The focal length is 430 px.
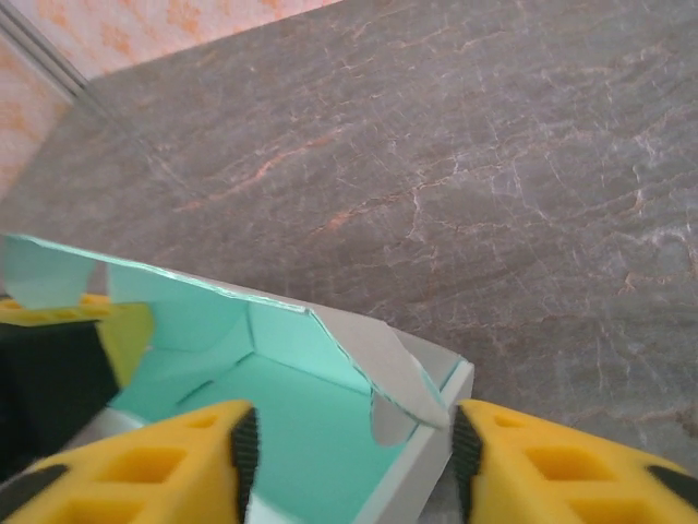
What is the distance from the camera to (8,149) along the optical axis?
660 millimetres

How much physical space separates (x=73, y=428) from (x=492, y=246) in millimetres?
235

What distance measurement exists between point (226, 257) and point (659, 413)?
300 millimetres

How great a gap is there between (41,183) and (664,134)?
2.238ft

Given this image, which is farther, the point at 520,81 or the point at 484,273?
the point at 520,81

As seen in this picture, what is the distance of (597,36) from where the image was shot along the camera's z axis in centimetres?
32.9

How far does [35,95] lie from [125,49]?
178mm

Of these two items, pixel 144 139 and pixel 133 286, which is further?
pixel 144 139

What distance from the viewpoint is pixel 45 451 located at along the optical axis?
6.59 inches

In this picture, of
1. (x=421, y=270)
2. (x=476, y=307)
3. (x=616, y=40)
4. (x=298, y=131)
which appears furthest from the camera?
(x=298, y=131)

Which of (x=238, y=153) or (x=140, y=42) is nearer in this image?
(x=238, y=153)

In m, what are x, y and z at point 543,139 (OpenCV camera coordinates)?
(0.133, -0.083, 0.296)

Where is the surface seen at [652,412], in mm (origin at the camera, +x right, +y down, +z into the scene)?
(136, 70, 192)

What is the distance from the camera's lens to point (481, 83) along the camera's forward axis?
1.148ft

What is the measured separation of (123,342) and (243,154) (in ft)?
0.897

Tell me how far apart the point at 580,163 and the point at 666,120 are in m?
0.058

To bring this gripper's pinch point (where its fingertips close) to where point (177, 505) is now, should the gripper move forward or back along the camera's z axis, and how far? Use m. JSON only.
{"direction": "back", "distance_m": 0.038}

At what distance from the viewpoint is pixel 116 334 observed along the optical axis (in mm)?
183

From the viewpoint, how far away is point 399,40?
0.428 m

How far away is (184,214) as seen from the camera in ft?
1.329

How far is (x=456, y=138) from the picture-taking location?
1.073 feet

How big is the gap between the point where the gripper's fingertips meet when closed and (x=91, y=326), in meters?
0.133

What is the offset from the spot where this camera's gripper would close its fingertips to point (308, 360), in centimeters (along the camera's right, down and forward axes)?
(-2.6, 2.3, 14.7)

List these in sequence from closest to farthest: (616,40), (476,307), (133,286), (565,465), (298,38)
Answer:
1. (565,465)
2. (133,286)
3. (476,307)
4. (616,40)
5. (298,38)

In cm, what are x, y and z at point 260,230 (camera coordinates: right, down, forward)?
(-7.7, -2.3, 35.4)

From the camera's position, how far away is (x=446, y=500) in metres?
0.202

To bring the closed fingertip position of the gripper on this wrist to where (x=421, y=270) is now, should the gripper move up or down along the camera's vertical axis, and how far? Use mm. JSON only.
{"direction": "up", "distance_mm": 28}
